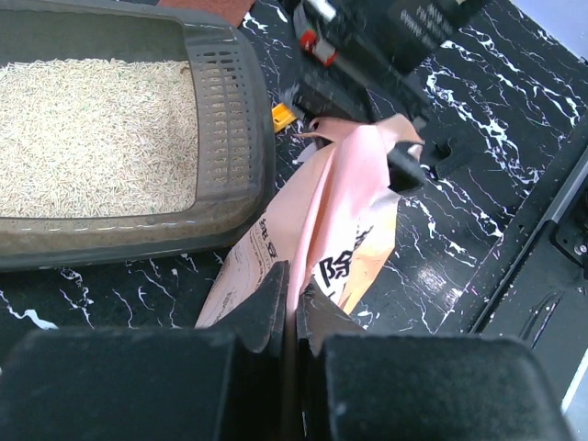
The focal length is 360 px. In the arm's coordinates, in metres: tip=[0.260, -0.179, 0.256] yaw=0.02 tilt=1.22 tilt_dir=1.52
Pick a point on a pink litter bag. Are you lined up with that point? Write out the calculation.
Pink litter bag: pixel (329, 224)
Going straight down, the gripper lands at: (290, 270)
Offset right in the image: about 0.011 m
Offset up in the image: about 0.015 m
Image right, in the arm's axes = (cos(yaw), sin(yaw)) = (cos(0.02), sin(0.02)) = (1.000, 0.020)
Image up, in the arm's axes = (-sin(yaw), cos(yaw)) = (-0.020, 1.000)
Move = offset right * image right + offset up * image up = 0.011 * (1.000, 0.020) + 0.015 * (-0.020, 1.000) = (0.011, 0.015) m
New position = tip + move = (0.260, -0.179) + (0.011, 0.015) = (0.271, -0.164) m
Distance to move = sqrt(0.011^2 + 0.015^2) = 0.019 m
Lined up (within 0.02 m)? 0.019 < 0.02, so yes
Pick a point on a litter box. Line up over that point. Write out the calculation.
Litter box: pixel (78, 207)
Going straight down, the gripper lands at: (290, 270)
Offset right in the image: about -0.176 m
Offset up in the image: about 0.102 m
Image right, in the arm's axes = (cos(yaw), sin(yaw)) = (cos(0.02), sin(0.02)) = (1.000, 0.020)
Image up, in the arm's axes = (-sin(yaw), cos(yaw)) = (-0.020, 1.000)
Move = offset right * image right + offset up * image up = -0.176 * (1.000, 0.020) + 0.102 * (-0.020, 1.000) = (-0.178, 0.098) m
New position = tip + move = (0.260, -0.179) + (-0.178, 0.098) = (0.082, -0.081) m
Distance to move = sqrt((-0.178)^2 + 0.098^2) = 0.203 m
Lined up already (within 0.02 m)? 0.203 >= 0.02, so no
